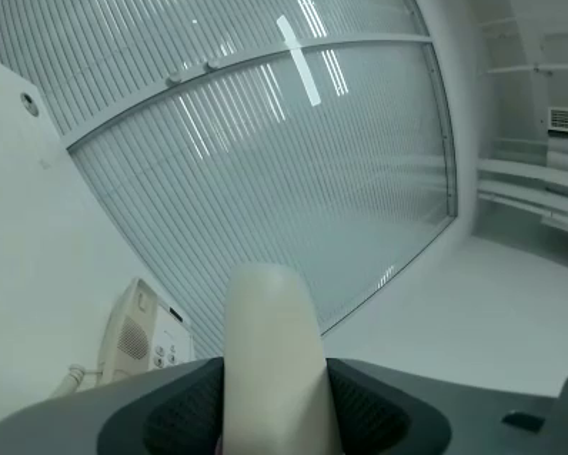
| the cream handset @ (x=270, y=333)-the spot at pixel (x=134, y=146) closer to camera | The cream handset @ (x=270, y=333) |
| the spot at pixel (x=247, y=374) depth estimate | 8 centimetres |
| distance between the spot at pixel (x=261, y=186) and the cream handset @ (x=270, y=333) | 62 centimetres |
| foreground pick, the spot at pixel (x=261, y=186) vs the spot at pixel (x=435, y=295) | The spot at pixel (x=261, y=186) |
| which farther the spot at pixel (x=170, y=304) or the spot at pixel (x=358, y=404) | The spot at pixel (x=170, y=304) |
